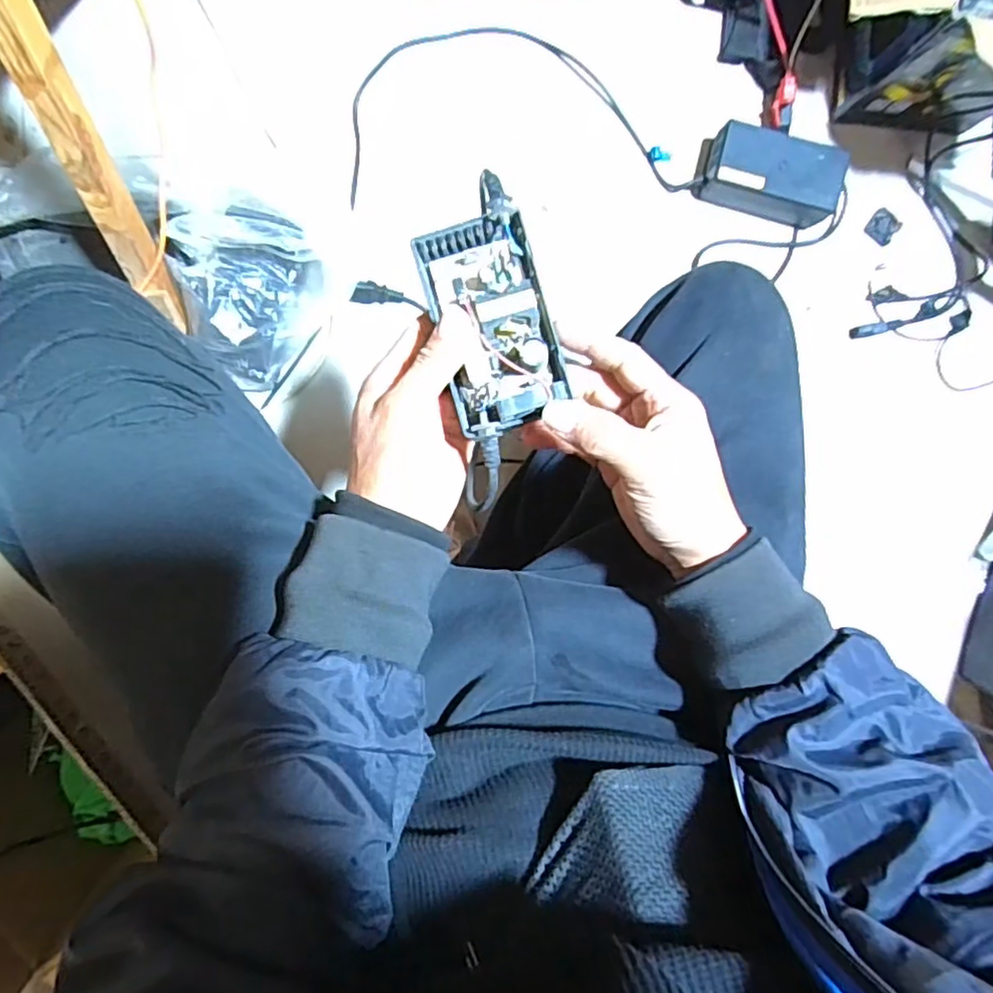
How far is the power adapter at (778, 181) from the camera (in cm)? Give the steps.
Edge pixels: (699, 154), (841, 194)
Physical size ≈ 18.9 cm
Apparent size = sqrt((841 - 699)^2 + (194 - 154)^2) = 148 px
Focal length ≈ 630 px
Depth = focal length * physical size / apparent size = 630 * 18.9 / 148 = 80.5 cm
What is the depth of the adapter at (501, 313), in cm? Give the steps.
Edge pixels: (483, 171), (549, 403)
Physical size ≈ 14.3 cm
Apparent size = sqrt((549 - 483)^2 + (403 - 171)^2) = 241 px
Depth = focal length * physical size / apparent size = 630 * 14.3 / 241 = 37.4 cm
